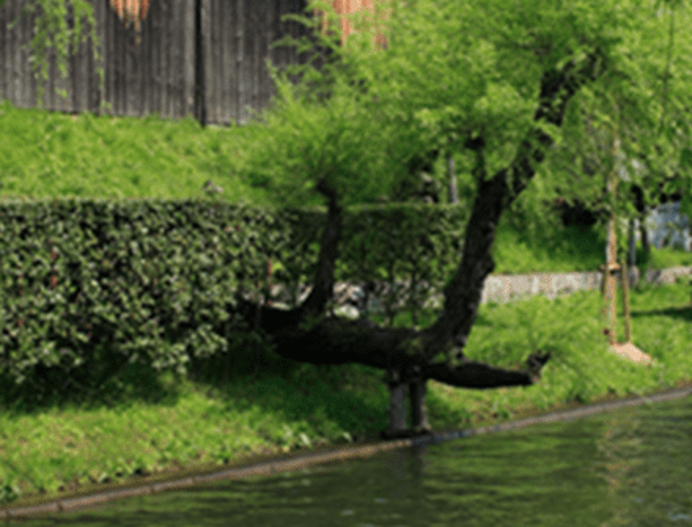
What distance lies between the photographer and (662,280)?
1000 inches

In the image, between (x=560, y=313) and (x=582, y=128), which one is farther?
(x=560, y=313)

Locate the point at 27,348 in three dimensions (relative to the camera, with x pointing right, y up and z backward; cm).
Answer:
(-304, -80, -1195)

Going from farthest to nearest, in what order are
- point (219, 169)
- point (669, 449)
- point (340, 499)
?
1. point (219, 169)
2. point (669, 449)
3. point (340, 499)

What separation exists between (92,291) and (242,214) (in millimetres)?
2329

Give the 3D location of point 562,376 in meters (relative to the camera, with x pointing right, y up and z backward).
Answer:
(2.96, -1.55, -16.58)

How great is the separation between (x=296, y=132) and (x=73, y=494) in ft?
17.5

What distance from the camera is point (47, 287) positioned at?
481 inches

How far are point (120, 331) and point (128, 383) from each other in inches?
33.6

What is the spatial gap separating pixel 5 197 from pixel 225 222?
262 centimetres

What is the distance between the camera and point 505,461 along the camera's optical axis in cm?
1233

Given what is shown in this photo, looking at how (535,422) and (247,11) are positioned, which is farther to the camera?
(247,11)

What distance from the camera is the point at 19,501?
1088cm

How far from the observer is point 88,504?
1085 centimetres

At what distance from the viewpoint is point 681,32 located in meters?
14.4

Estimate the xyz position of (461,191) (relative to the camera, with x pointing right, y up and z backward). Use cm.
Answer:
(236, 148, -2465)

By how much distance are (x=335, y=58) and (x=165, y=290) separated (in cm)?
1212

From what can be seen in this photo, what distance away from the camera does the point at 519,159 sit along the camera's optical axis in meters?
14.7

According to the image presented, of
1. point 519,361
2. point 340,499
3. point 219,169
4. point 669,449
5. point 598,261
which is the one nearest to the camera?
point 340,499

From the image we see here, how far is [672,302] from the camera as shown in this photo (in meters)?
23.6

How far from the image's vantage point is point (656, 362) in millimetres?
18502

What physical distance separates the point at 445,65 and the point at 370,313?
3854 millimetres
